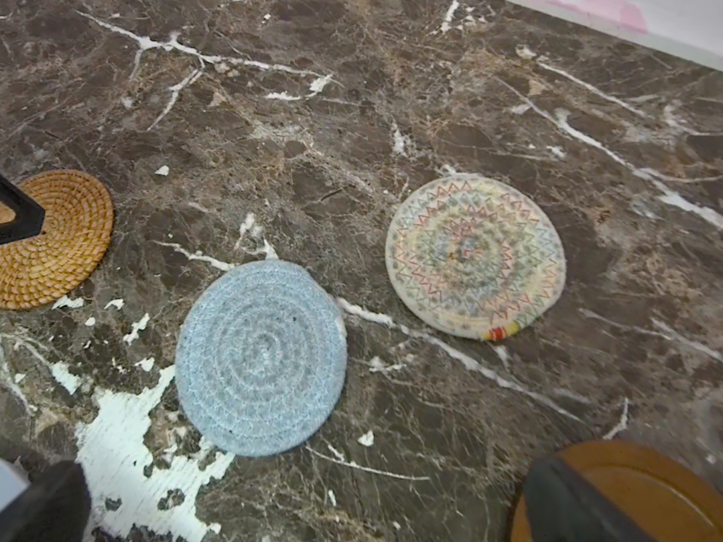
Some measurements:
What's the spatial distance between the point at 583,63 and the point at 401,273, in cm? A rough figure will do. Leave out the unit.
22
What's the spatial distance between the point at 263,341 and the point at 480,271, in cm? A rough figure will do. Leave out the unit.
14
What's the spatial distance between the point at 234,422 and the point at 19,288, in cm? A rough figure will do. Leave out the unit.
18
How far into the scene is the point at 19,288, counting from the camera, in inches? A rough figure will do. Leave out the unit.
11
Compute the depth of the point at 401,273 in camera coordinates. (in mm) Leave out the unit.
288
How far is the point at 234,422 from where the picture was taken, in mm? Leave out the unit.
256
